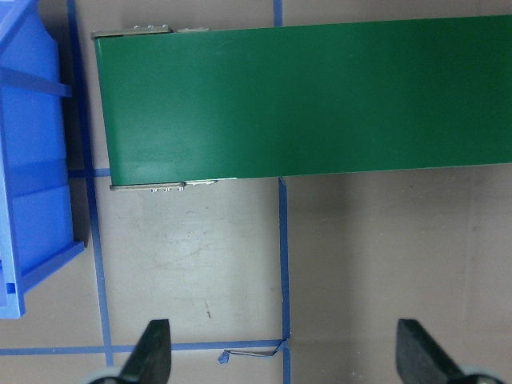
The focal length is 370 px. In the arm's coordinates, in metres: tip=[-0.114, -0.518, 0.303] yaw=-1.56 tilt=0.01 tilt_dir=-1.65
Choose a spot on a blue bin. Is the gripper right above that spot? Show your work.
Blue bin: pixel (38, 244)
Going straight down, the gripper lands at: (267, 210)
Gap right in the picture ~ -0.243 m
Gap up in the picture ~ -0.016 m
Picture right, in the arm's axes = (cos(yaw), sin(yaw)) = (cos(-1.56), sin(-1.56)) = (0.011, -1.000)
Picture up, in the arm's axes = (-sin(yaw), cos(yaw)) = (1.000, 0.011)
Move = gap right * picture right + gap up * picture up = -0.243 * (0.011, -1.000) + (-0.016) * (1.000, 0.011) = (-0.019, 0.243) m
Target = tip + move = (-0.114, -0.518) + (-0.019, 0.243) = (-0.133, -0.275) m
Length of the move = sqrt((-0.019)**2 + 0.243**2) = 0.244 m
Lined up (within 0.02 m)? 0.244 >= 0.02, so no
